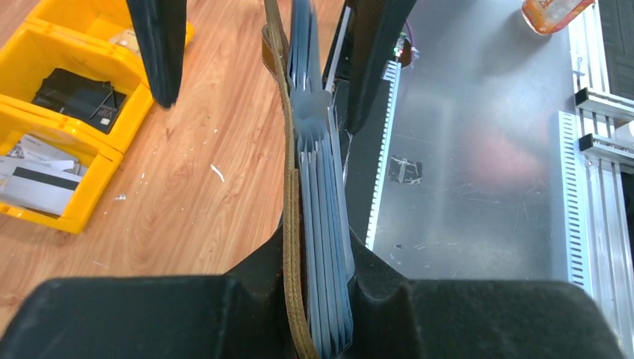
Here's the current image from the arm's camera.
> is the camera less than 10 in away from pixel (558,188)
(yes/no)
no
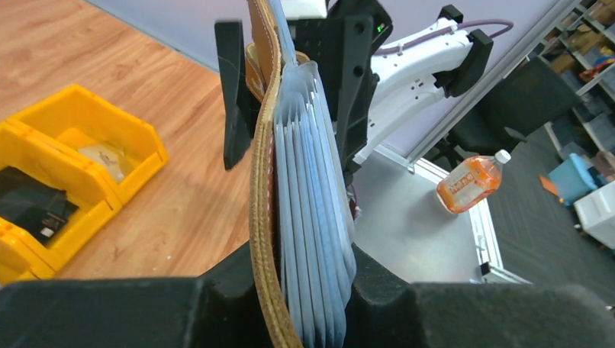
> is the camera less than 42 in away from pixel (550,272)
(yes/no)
no
